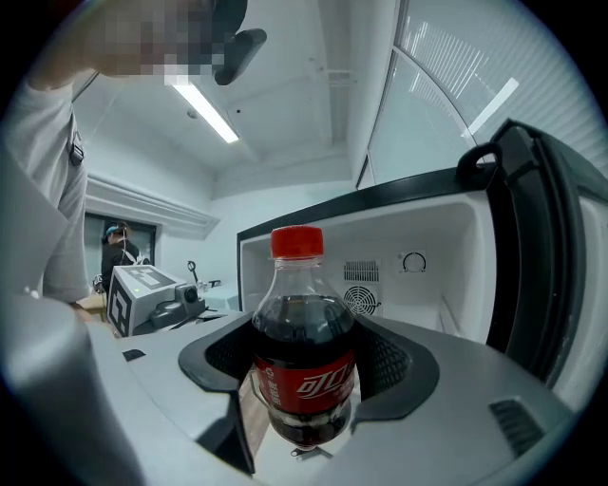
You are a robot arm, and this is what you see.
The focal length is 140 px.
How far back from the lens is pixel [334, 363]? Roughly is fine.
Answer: ~0.07m.
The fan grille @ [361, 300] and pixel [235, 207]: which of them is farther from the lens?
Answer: Pixel [235, 207].
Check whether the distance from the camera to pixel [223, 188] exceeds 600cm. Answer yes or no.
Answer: No.
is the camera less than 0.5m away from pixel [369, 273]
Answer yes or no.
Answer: Yes.
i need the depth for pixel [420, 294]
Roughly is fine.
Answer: ~0.23m.
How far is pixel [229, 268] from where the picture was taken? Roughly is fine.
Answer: ~2.39m.
